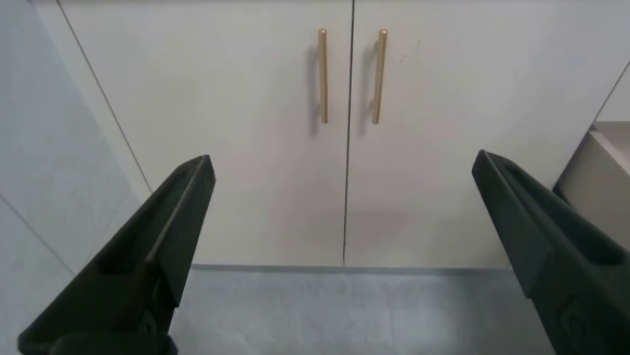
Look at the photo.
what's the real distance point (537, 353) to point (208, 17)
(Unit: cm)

They're about 96.7 cm apart.

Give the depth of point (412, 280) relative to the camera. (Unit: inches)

36.9 in from the camera.

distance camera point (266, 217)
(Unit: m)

Maybe 0.744 m.

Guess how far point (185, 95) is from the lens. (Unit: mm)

I'd estimate 551 mm.

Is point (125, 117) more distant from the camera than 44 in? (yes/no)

no

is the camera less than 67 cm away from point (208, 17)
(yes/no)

yes

